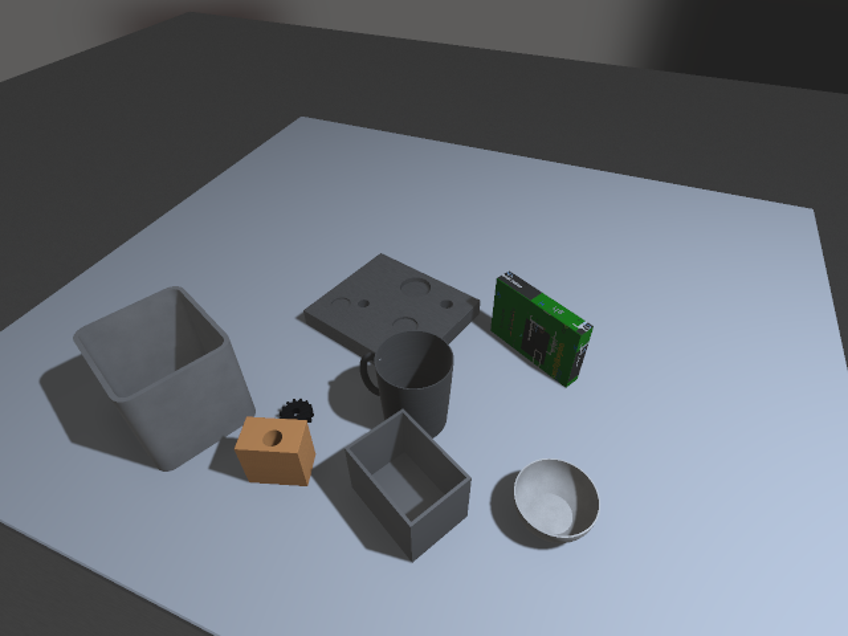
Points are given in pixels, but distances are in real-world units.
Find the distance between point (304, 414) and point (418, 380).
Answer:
Approx. 16.0 centimeters
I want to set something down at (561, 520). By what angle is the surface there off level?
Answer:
Approx. 0 deg
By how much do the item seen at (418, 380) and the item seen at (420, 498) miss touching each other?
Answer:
Approx. 0.7 centimeters
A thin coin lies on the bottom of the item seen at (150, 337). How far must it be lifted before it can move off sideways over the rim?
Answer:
Approx. 13.6 centimeters
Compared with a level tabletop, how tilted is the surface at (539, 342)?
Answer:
Approx. 90 deg
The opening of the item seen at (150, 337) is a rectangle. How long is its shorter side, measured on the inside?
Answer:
Approx. 12.6 centimeters
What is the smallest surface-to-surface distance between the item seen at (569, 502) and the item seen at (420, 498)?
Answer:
Approx. 5.0 centimeters
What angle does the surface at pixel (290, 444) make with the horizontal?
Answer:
Approx. 1 deg
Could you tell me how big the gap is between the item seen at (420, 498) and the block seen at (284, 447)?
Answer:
Approx. 5.4 centimeters
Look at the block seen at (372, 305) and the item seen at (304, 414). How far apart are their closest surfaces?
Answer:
Approx. 11.1 centimeters
